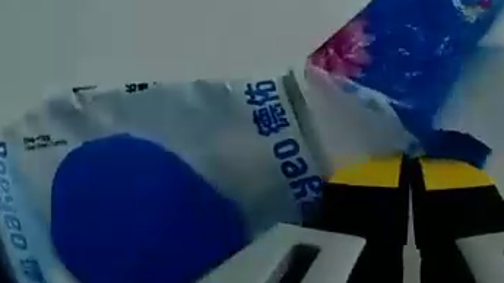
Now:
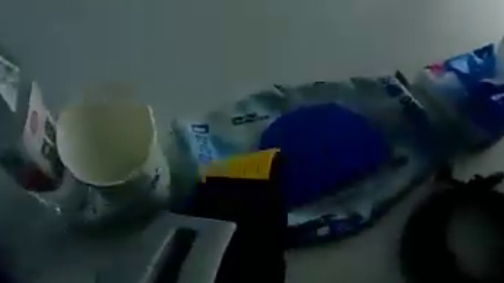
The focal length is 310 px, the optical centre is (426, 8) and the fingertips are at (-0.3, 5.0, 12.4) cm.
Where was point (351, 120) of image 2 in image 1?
[171, 173]
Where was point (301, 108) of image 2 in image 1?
[96, 139]
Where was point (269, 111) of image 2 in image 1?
[68, 133]
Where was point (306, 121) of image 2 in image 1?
[92, 167]
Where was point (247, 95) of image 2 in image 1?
[40, 102]
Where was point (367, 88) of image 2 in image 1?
[218, 104]
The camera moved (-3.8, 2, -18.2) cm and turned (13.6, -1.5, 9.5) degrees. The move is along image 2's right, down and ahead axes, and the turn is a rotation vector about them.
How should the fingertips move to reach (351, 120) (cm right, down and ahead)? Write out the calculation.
Same point in image 1: (171, 173)
Lens distortion: too large to triangulate
Depth ≈ 25.3 cm
Right of the camera ≈ -6.5 cm
Down from the camera ≈ 9.8 cm
Offset = (right, down, depth) - fingertips = (-6.5, 9.8, 25.3) - (-0.3, 5.0, 12.4) = (-6.2, 4.8, 12.9) cm
Would closing now pinch that exact spot? no
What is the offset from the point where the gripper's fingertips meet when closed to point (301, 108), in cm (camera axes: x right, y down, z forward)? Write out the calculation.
Same point in image 1: (96, 139)
Lens distortion: too large to triangulate
Depth ≈ 24.4 cm
Right of the camera ≈ -10.8 cm
Down from the camera ≈ 8.7 cm
Offset = (right, down, depth) - fingertips = (-10.8, 8.7, 24.4) - (-0.3, 5.0, 12.4) = (-10.5, 3.7, 12.0) cm
Would closing now pinch that exact spot? no
